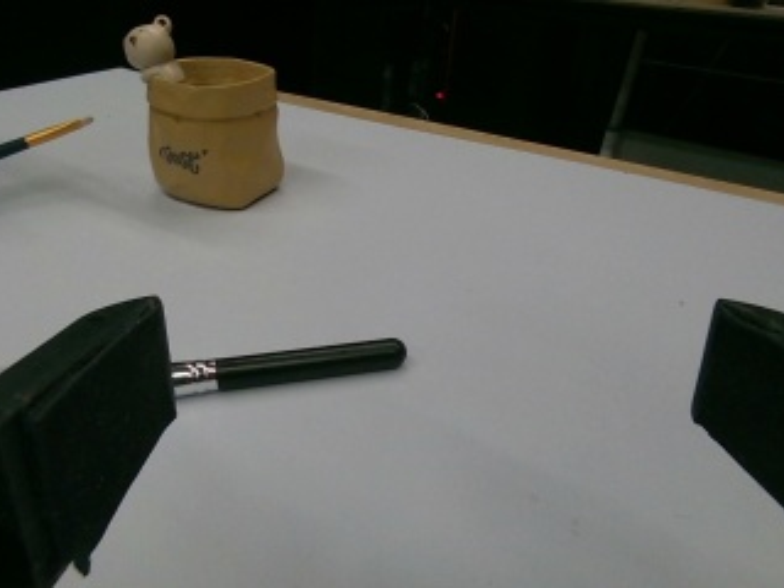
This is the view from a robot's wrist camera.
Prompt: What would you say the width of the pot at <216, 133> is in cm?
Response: 7.8

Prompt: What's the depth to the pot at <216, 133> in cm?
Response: 30.9

